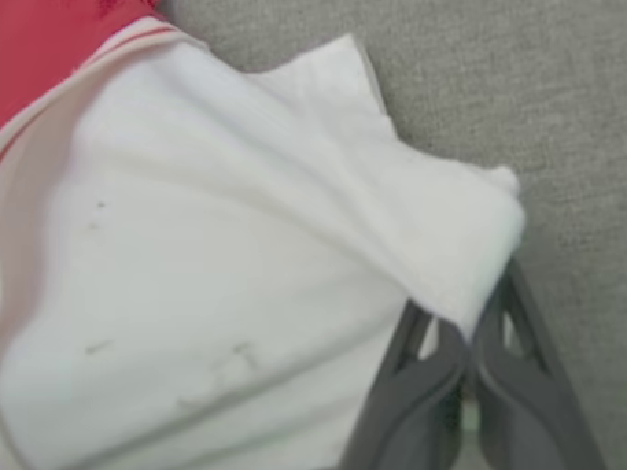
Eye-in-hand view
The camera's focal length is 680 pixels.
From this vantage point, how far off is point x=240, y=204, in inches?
6.3 inches
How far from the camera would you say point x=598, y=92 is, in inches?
5.8 inches
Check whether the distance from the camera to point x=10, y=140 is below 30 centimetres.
Yes
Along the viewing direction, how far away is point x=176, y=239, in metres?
0.167 metres
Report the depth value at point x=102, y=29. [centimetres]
21.4 centimetres
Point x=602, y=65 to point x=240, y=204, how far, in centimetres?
9.1 centimetres
